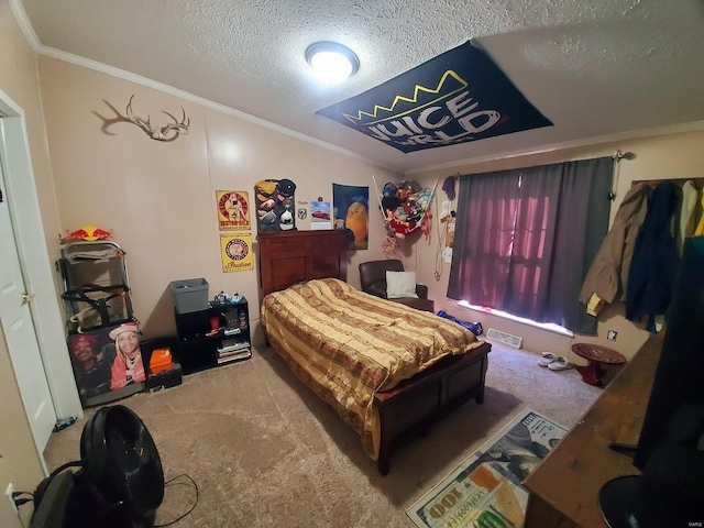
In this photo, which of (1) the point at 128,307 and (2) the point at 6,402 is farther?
(1) the point at 128,307

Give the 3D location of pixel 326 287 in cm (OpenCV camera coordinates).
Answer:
(-30, 27, 310)

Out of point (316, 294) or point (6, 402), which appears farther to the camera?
point (316, 294)

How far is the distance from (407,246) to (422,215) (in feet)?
2.08

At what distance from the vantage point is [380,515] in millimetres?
1365

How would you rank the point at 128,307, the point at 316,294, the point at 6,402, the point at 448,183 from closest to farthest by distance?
1. the point at 6,402
2. the point at 128,307
3. the point at 316,294
4. the point at 448,183

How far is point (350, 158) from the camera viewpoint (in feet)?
11.8

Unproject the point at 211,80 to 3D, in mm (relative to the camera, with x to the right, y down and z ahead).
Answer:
(-1168, -1525, 2232)

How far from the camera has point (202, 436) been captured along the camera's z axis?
1.86 m

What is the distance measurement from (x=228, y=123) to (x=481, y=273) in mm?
3323

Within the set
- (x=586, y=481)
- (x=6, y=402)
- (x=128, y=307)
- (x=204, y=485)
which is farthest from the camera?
(x=128, y=307)

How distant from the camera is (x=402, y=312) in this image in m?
2.49

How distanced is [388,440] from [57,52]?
3546 millimetres

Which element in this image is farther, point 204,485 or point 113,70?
point 113,70

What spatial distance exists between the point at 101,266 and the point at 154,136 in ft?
4.03

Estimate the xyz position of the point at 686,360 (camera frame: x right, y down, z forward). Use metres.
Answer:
(0.85, 0.24, 0.68)

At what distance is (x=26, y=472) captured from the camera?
1252 mm

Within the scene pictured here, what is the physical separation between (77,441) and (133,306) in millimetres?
1078

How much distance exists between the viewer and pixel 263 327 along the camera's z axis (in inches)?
124

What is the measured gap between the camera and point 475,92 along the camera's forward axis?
6.32 ft

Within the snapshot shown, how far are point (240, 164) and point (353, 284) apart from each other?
213 cm

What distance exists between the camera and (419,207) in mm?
3781

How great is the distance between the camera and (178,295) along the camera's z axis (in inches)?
95.4
